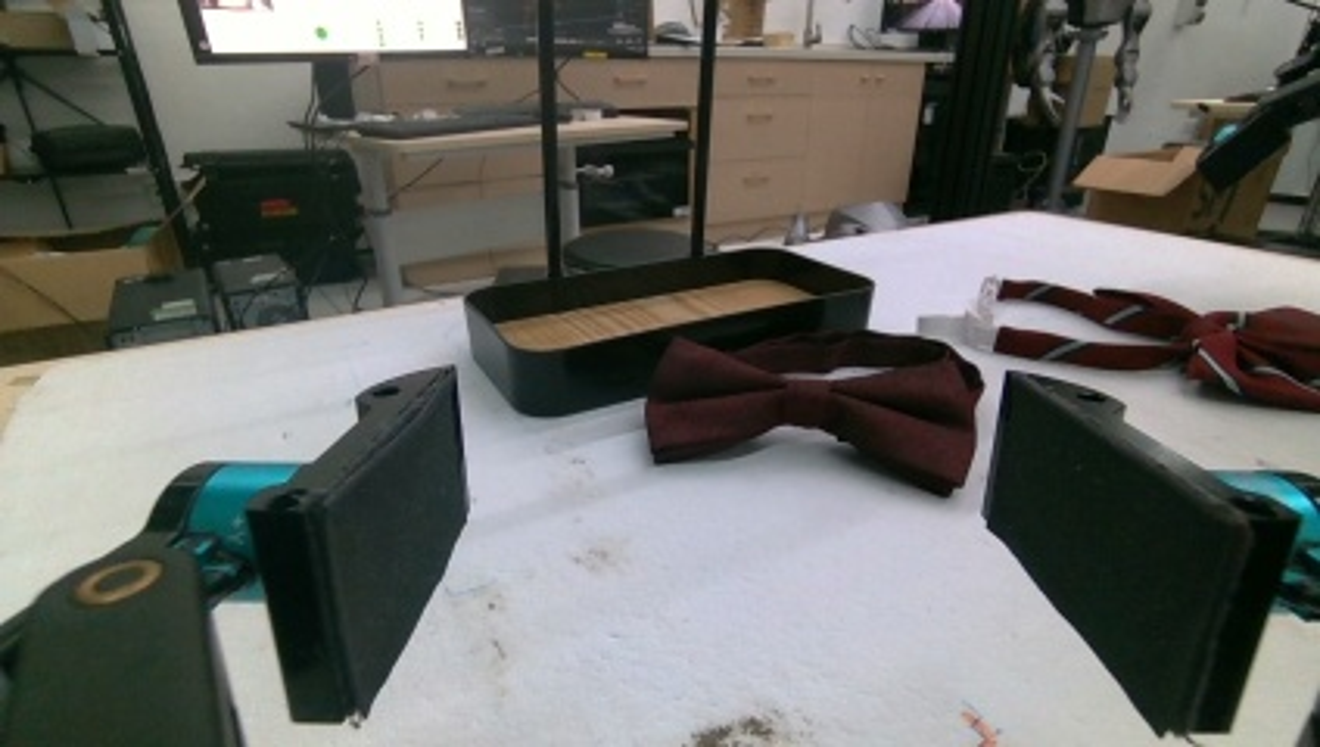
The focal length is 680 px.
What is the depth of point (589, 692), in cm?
16.1
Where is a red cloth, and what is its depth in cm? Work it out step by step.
Location: (901, 412)
Opposite edges: (651, 384), (973, 420)
Size in the image = sqrt((973 - 651)^2 + (420 - 384)^2) = 324 px
Actual size ≈ 12.2 cm
Depth = focal length * actual size / size in the image = 680 * 12.2 / 324 = 25.6 cm
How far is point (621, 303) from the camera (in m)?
0.387
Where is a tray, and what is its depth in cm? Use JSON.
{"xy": [574, 353], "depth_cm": 27.5}
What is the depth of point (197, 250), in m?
2.408
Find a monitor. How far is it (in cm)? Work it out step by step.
Location: (241, 29)
Opposite edges: (188, 31), (465, 31)
Size in the image = 465 - 188 = 277 px
Actual size ≈ 58.6 cm
Depth = focal length * actual size / size in the image = 680 * 58.6 / 277 = 143.9 cm
